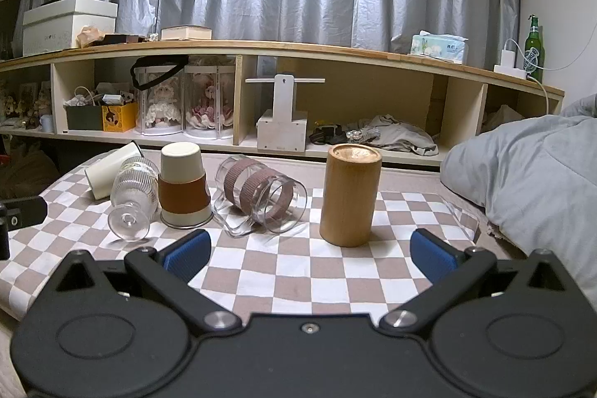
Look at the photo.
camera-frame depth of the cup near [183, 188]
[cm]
Relative to the camera, the cup near [183, 188] sits at a depth of 38.4 centimeters.
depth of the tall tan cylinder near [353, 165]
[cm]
Relative to the camera, the tall tan cylinder near [353, 165] sits at a depth of 35.7 centimeters.
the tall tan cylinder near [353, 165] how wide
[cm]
The tall tan cylinder near [353, 165] measures 6.6 centimeters across.
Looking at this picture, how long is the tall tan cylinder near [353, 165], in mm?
The span of the tall tan cylinder near [353, 165] along its longest direction is 133 millimeters.
